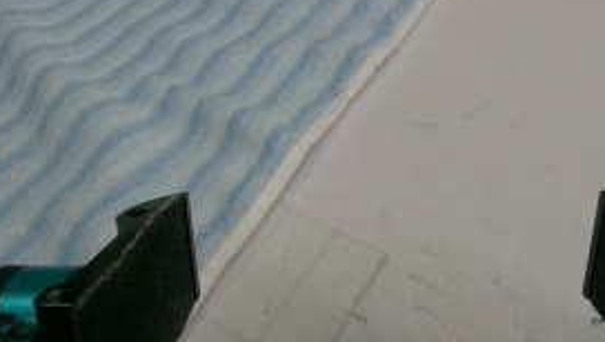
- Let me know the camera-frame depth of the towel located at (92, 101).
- approx. 8.8 inches
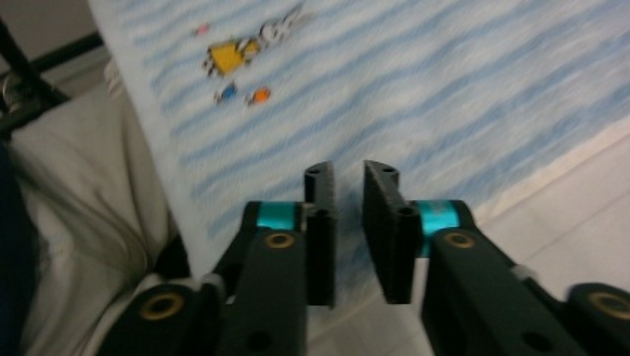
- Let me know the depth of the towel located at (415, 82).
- approx. 6.0 inches
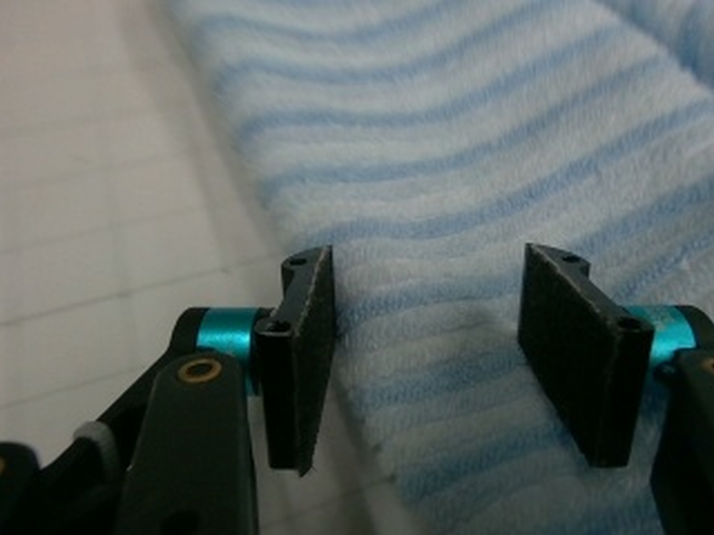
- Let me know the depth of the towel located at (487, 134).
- approx. 6.0 inches
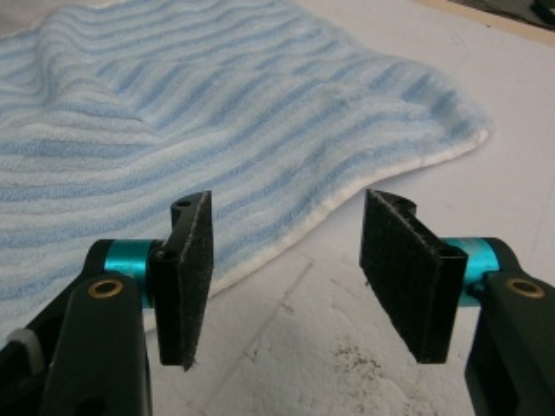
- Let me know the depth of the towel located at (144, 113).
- approx. 8.3 inches
